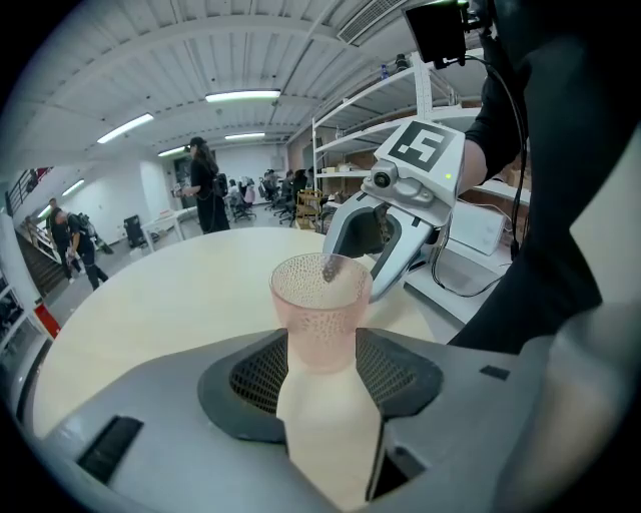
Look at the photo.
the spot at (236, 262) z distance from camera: 15.6 in
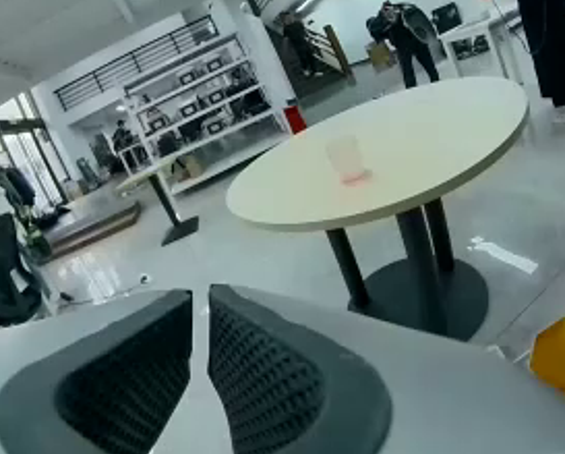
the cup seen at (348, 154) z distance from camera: 28.3 in
